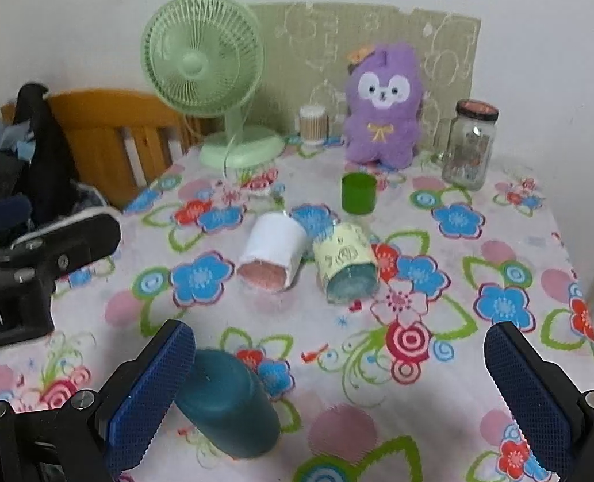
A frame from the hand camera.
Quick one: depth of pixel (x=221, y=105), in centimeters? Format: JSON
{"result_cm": 55.3}

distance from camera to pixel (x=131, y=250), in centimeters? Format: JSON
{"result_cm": 48.4}

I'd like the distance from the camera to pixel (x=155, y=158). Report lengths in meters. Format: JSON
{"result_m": 0.871}

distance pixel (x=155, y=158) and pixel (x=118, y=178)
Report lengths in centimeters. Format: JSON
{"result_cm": 19.4}

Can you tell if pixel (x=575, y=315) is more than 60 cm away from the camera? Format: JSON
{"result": false}

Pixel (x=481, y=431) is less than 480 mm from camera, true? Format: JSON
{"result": true}

